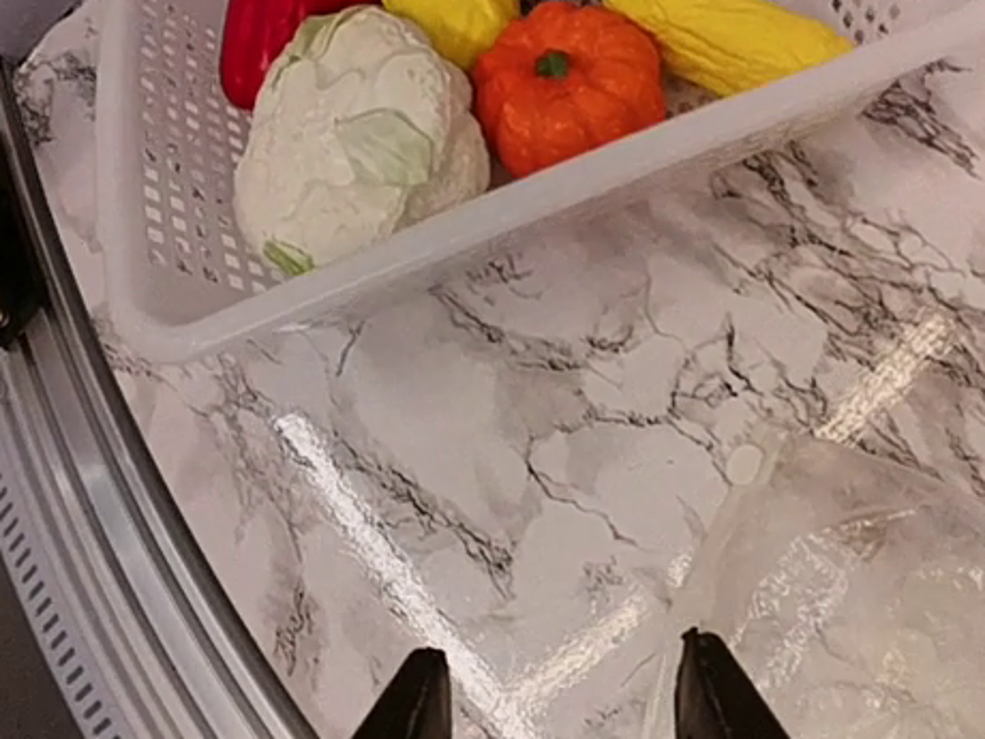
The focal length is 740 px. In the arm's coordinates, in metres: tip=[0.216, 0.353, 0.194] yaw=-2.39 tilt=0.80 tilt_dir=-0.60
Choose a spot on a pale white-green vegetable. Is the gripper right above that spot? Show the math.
Pale white-green vegetable: at (365, 138)
Where the gripper would land: (654, 591)
Gap right in the image ≈ -0.088 m
Gap up in the image ≈ 0.158 m
Image right, in the arm's axes = (cos(yaw), sin(yaw)) = (cos(-2.39), sin(-2.39)) = (-0.731, -0.683)
Image up, in the arm's axes = (-sin(yaw), cos(yaw)) = (0.683, -0.731)
Move = gap right * image right + gap up * image up = -0.088 * (-0.731, -0.683) + 0.158 * (0.683, -0.731) = (0.172, -0.055) m
Target = tip + move = (0.216, 0.353) + (0.172, -0.055) = (0.388, 0.298) m
Length of the move = sqrt(0.172^2 + (-0.055)^2) = 0.181 m
Lined up (within 0.02 m)? 0.181 >= 0.02, so no
